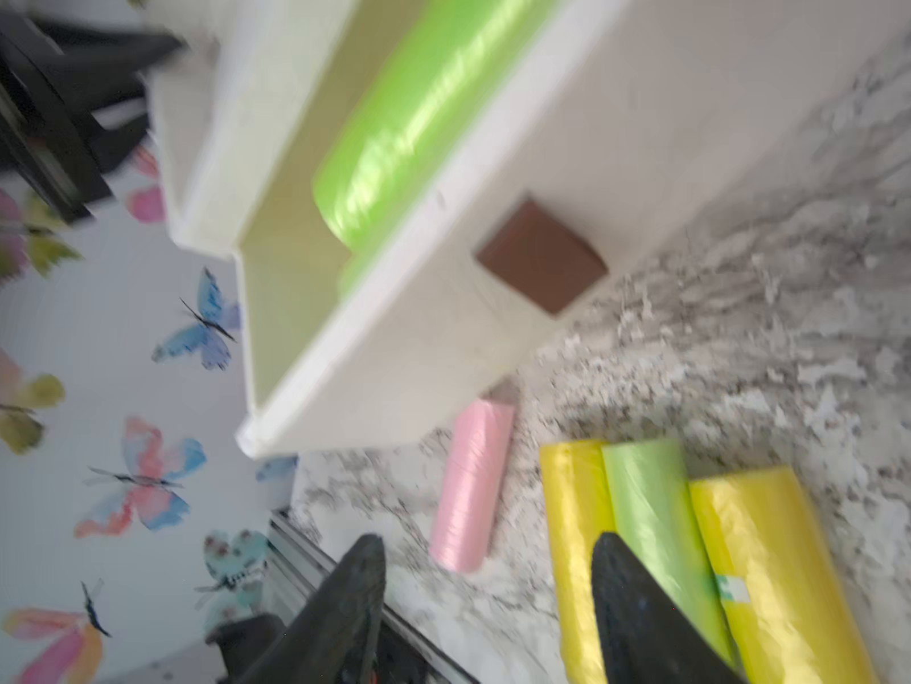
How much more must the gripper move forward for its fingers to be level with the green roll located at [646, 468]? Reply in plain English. Only counting the approach direction, the green roll located at [646, 468] is forward of the fingertip plane by 4.0 inches.
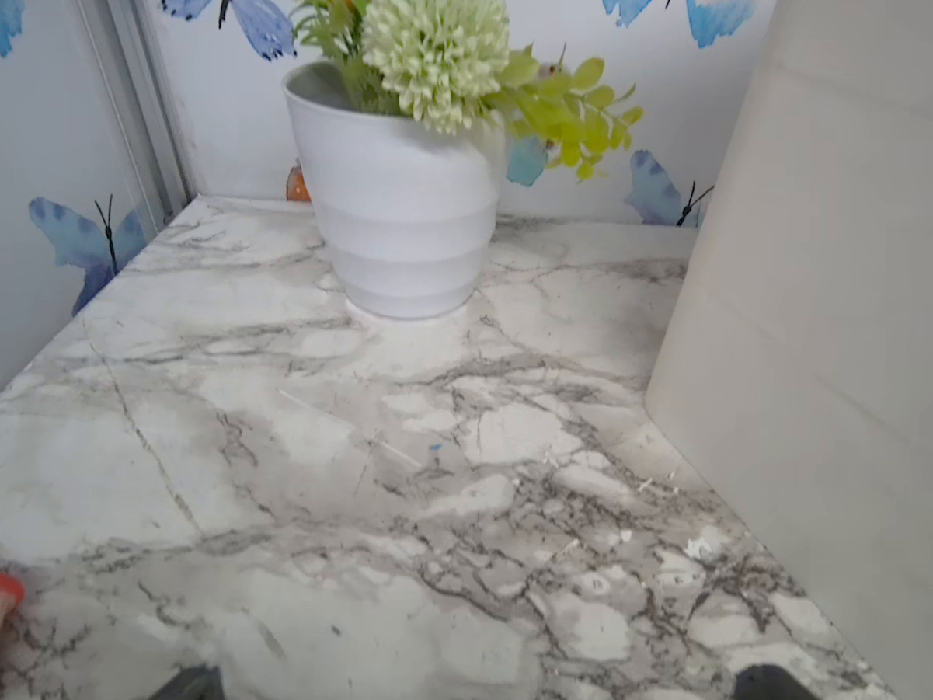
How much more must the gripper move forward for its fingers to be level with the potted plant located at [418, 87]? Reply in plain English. Only counting the approach direction, the potted plant located at [418, 87] is forward of the fingertip plane by 7.1 inches.
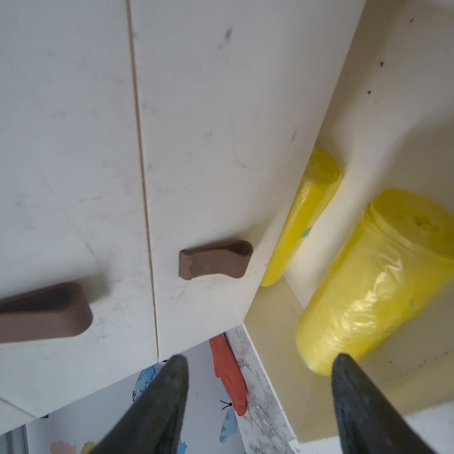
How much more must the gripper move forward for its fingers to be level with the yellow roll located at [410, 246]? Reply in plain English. Only counting the approach direction, the yellow roll located at [410, 246] is forward of the fingertip plane by 1.5 inches.
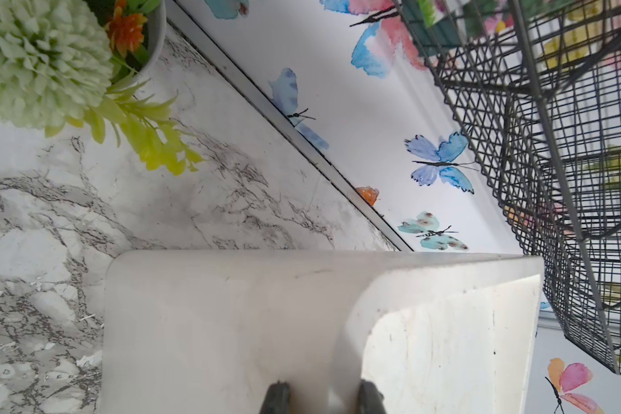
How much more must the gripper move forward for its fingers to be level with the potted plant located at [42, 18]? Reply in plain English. Only counting the approach direction, the potted plant located at [42, 18] is forward of the fingertip plane by 3.3 inches.
